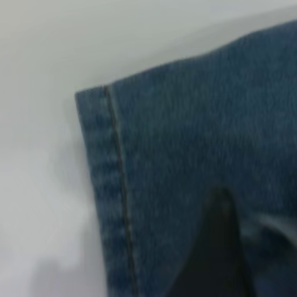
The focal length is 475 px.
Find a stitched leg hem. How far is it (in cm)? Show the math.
Pixel: (114, 179)
Opposite edges: (94, 194), (124, 190)
Size in pixels = sqrt((124 - 94)**2 + (194 - 190)**2) = 30 px
True size ~ 1.5 cm
Distance from the camera = focal length * true size / size in pixels = 475 * 1.5 / 30 = 23.8 cm
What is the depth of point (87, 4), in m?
0.25
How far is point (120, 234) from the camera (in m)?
0.23
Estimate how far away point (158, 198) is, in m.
0.23
